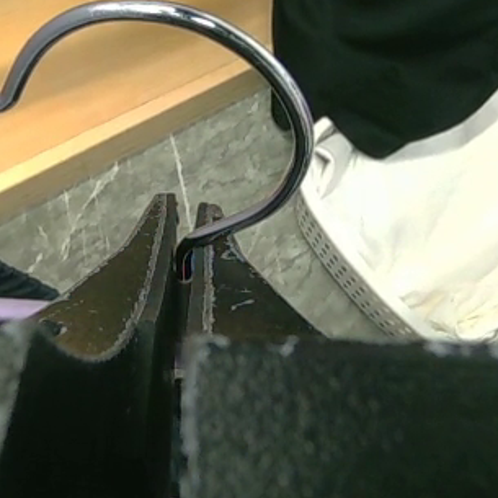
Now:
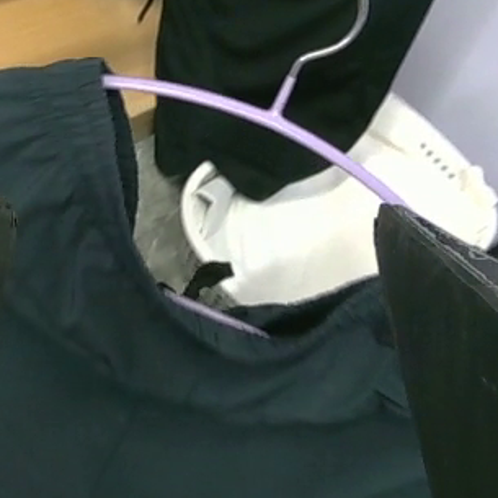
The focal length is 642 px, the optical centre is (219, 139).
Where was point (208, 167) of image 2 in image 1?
[326, 123]
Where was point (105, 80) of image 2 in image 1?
moved
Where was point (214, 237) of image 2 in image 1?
[331, 196]
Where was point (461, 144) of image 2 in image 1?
out of view
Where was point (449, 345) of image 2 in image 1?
on the gripper
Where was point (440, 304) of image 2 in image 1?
on the gripper
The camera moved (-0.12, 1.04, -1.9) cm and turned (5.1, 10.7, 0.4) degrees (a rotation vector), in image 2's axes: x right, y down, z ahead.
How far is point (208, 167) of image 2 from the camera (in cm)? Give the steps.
Match in image 1: (326, 123)
Lens distortion: small
Without the rotation = (326, 123) rotated by (-5.1, -10.7, -0.4) degrees = (205, 180)
Parallax in y = 180 - 167 = 13 px
Pixels from centre = 180 - 139 = 41 px
Depth = (focal length · move down - pixels from centre · move ahead) / parallax = (642 · 1.04 - 41 · (-1.9)) / 13 = (667.68 - (-77.9)) / 13 = 745.58 / 13 = 57.4 cm
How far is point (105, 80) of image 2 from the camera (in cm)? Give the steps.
Match in image 1: it moved, so can't triangulate
Depth ≈ 30.8 cm
